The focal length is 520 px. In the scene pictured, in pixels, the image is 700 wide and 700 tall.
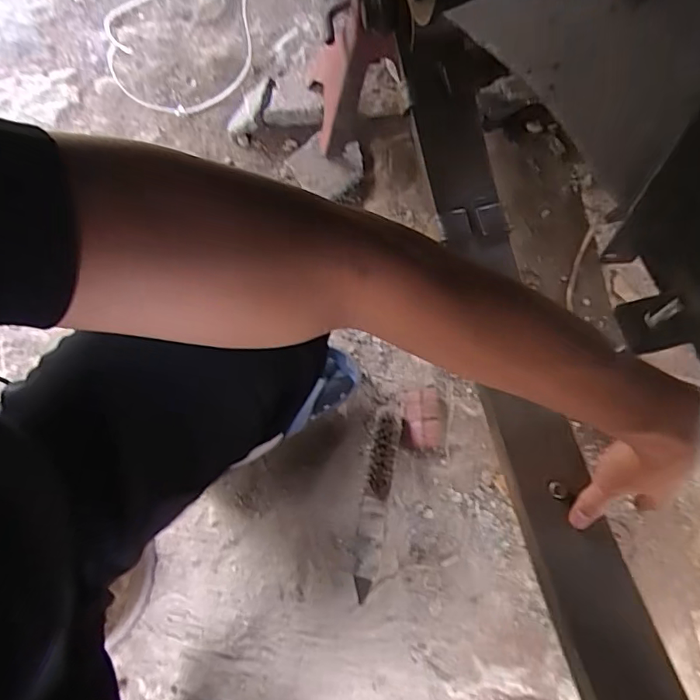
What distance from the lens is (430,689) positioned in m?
0.605

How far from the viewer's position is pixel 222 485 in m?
0.700

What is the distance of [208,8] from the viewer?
3.062ft

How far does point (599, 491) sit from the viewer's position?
406mm

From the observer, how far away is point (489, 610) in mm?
620

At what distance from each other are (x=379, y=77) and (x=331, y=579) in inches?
30.19

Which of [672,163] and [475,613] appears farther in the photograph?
[475,613]

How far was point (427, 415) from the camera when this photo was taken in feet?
2.250

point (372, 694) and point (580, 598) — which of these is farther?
point (372, 694)

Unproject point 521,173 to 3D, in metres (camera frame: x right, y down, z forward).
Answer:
(0.267, -0.275, 0.810)

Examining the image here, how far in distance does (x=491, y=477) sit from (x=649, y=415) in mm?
390

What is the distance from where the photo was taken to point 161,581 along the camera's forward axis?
0.660 metres

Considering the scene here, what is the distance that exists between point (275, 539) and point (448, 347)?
0.486m

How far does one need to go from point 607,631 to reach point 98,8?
3.878 feet

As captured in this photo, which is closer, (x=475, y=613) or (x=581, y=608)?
(x=581, y=608)

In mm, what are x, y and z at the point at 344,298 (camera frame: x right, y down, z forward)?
(-2, -24, 244)

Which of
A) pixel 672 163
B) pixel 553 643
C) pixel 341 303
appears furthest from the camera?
pixel 553 643

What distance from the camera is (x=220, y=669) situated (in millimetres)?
635

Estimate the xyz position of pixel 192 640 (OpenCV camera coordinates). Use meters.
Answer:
(-0.195, 0.360, 0.643)

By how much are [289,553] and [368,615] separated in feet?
0.401

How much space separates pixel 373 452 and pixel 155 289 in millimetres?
475

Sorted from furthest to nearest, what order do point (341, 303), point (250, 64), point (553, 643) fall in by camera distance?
1. point (250, 64)
2. point (553, 643)
3. point (341, 303)

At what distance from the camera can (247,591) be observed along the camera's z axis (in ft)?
2.154
